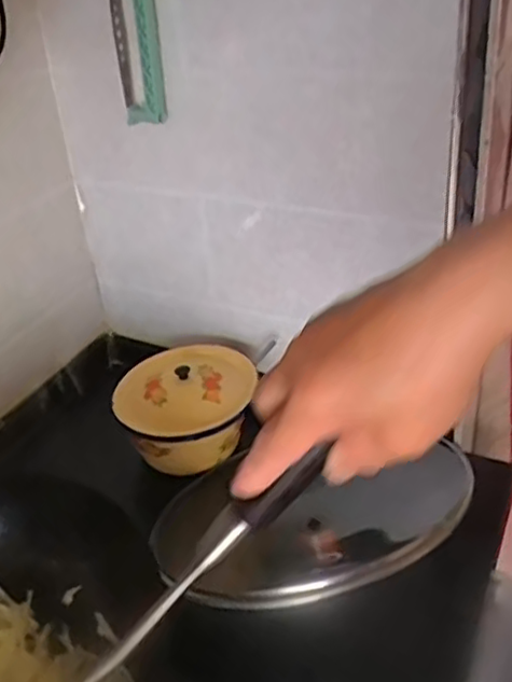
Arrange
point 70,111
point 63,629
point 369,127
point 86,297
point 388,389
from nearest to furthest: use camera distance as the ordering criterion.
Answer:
point 388,389
point 63,629
point 369,127
point 70,111
point 86,297

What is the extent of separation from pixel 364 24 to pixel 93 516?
0.494 metres

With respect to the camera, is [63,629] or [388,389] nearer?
[388,389]

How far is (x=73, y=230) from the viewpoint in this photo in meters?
0.922

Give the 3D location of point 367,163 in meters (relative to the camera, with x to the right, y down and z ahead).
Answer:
(0.112, -0.179, 0.699)

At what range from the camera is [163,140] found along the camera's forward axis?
79.7 centimetres

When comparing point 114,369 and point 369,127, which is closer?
point 369,127

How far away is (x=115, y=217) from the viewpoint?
0.882m

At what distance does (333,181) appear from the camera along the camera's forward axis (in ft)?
2.355

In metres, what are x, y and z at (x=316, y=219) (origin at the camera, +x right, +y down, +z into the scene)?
(0.065, -0.131, 0.749)

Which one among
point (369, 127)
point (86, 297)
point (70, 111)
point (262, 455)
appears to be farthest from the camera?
point (86, 297)

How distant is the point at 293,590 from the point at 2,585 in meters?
0.242

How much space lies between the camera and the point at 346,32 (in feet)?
2.098

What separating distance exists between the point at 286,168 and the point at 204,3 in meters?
0.185

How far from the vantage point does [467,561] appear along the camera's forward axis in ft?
2.320

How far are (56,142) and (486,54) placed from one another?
1.747 feet

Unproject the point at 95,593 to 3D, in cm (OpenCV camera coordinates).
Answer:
(-12.7, 19.8, 56.4)

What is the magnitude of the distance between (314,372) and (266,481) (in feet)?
0.223

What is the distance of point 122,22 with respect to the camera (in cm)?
72.3

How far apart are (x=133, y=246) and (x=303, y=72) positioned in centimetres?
33.3

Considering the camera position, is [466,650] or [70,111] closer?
[466,650]

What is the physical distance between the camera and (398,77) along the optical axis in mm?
649

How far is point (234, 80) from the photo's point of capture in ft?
2.336
